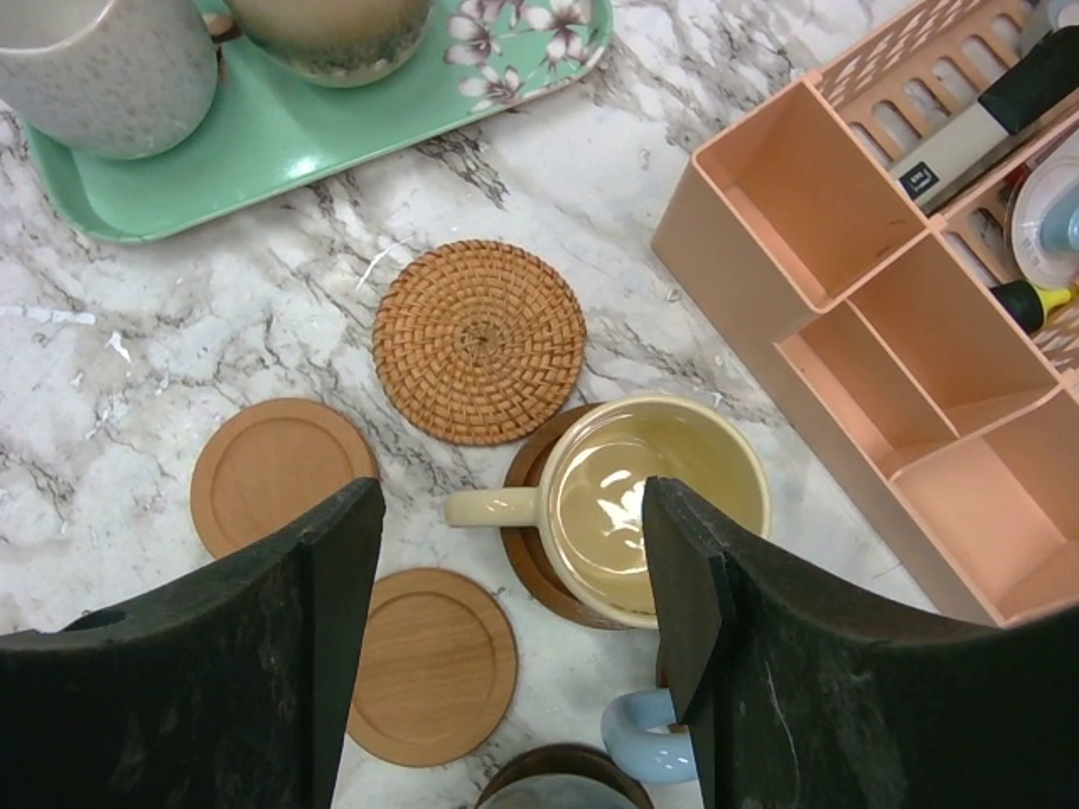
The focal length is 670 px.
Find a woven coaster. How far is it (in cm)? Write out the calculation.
Location: (477, 324)
Endpoints: (375, 342), (584, 342)
Span in the image = 584 - 375 = 209 px
Physical span: about 10.5 cm
Distance = focal length * physical span / span in the image = 670 * 10.5 / 209 = 33.7 cm
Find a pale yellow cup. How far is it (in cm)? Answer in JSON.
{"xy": [582, 506], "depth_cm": 31.7}
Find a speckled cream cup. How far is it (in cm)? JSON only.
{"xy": [113, 76], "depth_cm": 27.9}
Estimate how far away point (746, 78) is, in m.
0.372
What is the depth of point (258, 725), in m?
0.081
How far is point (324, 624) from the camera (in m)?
0.107
